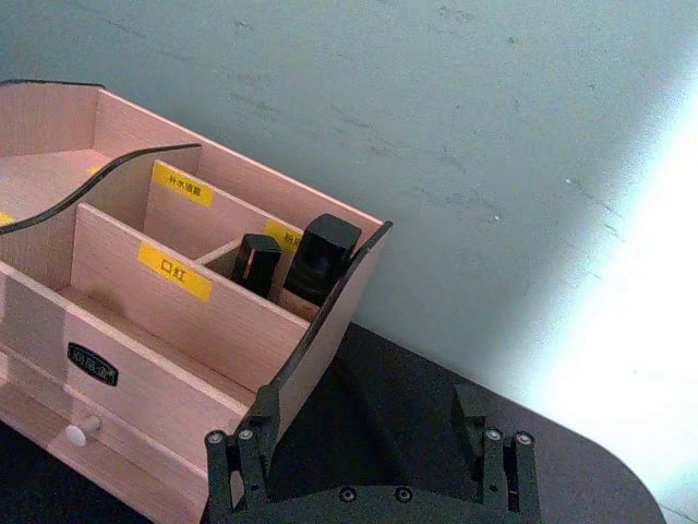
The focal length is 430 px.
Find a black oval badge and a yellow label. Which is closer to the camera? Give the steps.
Black oval badge: at (85, 359), depth ≈ 20.4 cm
Yellow label: at (160, 262), depth ≈ 24.4 cm
Comparison: 20.4 < 24.4
Answer: black oval badge
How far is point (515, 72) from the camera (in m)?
0.336
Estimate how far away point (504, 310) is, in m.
0.410
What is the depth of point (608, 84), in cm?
32.2
